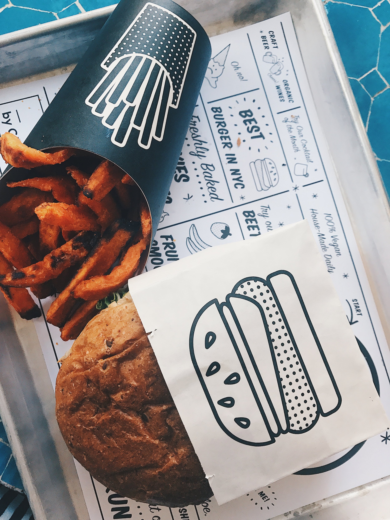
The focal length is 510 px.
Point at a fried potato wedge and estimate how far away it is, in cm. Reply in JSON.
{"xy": [93, 267], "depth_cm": 28.1}
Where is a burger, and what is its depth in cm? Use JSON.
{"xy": [126, 413], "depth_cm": 26.4}
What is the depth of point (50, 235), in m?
0.284
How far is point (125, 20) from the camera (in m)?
0.288
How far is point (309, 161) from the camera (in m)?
0.351
